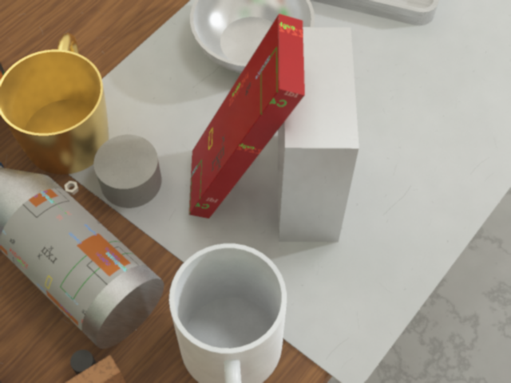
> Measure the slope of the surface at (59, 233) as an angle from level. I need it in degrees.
1°.
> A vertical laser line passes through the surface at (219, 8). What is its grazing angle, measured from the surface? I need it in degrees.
41°.
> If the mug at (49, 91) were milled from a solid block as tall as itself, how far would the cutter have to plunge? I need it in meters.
0.059 m.
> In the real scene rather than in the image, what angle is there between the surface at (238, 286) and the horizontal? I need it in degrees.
90°.
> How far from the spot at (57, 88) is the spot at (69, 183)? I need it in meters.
0.085 m.
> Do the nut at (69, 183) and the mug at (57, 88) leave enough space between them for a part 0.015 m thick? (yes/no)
No.
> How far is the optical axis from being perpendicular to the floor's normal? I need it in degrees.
61°.
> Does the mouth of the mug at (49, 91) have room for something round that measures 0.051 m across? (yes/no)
Yes.
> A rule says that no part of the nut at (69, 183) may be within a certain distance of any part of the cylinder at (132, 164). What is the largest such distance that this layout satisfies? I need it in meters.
0.018 m.
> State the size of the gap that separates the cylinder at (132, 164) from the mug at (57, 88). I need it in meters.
0.007 m.
